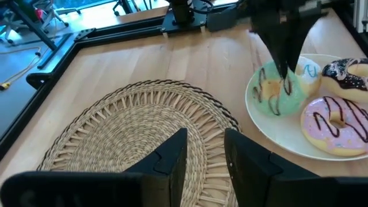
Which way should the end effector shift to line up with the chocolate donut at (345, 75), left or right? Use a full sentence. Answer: To bring the tool in line with the chocolate donut at (345, 75), nudge it right.
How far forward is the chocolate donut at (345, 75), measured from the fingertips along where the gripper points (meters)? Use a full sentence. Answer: The along-axis distance from the fingertips to the chocolate donut at (345, 75) works out to 0.167 m.
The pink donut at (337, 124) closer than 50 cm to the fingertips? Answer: yes
